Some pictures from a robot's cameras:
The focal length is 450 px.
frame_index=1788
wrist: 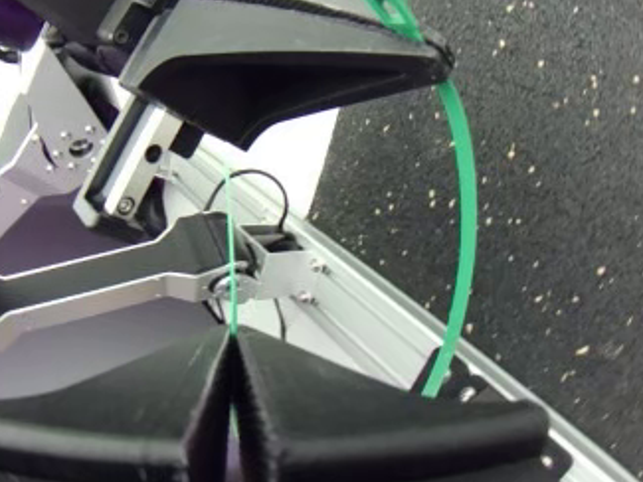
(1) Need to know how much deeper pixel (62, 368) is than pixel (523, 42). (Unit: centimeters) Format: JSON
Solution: {"value_cm": 100.0}
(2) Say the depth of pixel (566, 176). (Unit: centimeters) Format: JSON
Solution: {"value_cm": 30.3}
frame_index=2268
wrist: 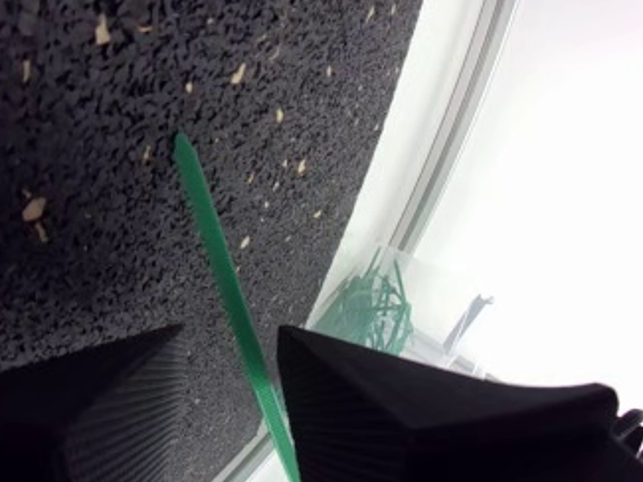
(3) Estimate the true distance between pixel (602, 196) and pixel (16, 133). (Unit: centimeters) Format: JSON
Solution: {"value_cm": 66.2}
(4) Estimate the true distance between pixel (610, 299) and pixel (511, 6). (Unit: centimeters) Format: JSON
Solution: {"value_cm": 44.6}
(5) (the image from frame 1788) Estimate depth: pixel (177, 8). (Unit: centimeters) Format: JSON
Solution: {"value_cm": 11.2}
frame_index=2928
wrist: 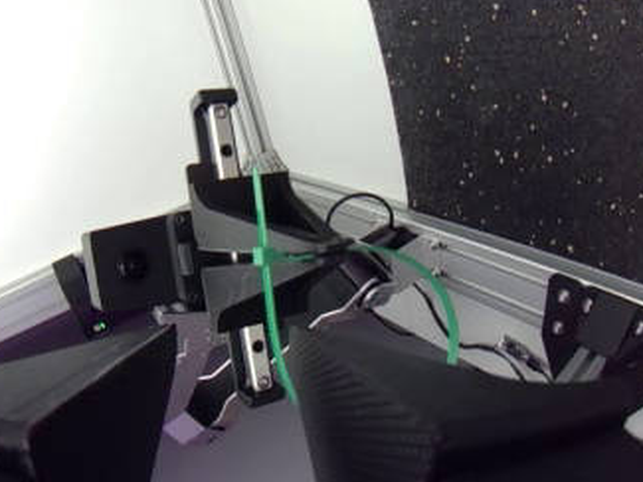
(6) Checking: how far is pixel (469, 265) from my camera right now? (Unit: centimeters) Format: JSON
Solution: {"value_cm": 50.4}
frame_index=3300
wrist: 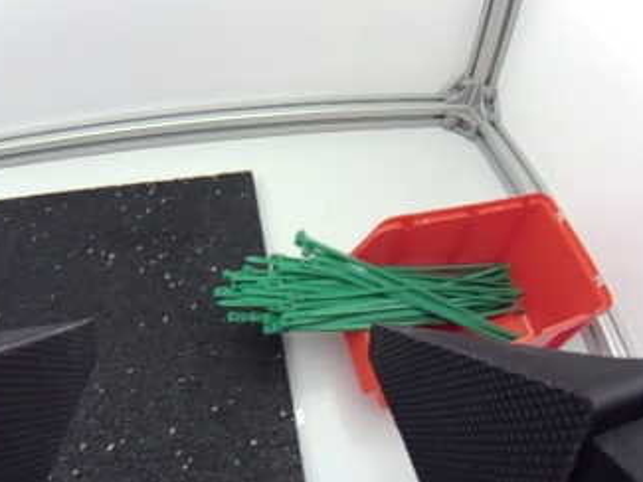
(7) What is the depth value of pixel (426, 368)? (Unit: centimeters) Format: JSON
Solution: {"value_cm": 9.4}
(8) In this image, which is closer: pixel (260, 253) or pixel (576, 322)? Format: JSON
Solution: {"value": "pixel (576, 322)"}
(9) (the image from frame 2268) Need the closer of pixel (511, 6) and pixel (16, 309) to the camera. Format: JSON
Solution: {"value": "pixel (16, 309)"}
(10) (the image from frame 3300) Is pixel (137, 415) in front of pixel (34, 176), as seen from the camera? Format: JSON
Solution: {"value": true}
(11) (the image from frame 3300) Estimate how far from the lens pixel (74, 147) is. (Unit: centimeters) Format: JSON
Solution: {"value_cm": 55.5}
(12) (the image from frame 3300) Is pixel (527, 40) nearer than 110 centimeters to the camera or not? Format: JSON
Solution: {"value": true}
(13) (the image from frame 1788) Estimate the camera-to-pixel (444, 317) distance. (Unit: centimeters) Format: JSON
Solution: {"value_cm": 39.0}
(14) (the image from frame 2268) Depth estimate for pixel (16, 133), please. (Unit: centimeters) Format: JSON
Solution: {"value_cm": 5.6}
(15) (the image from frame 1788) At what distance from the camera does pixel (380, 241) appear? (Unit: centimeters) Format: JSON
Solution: {"value_cm": 44.3}
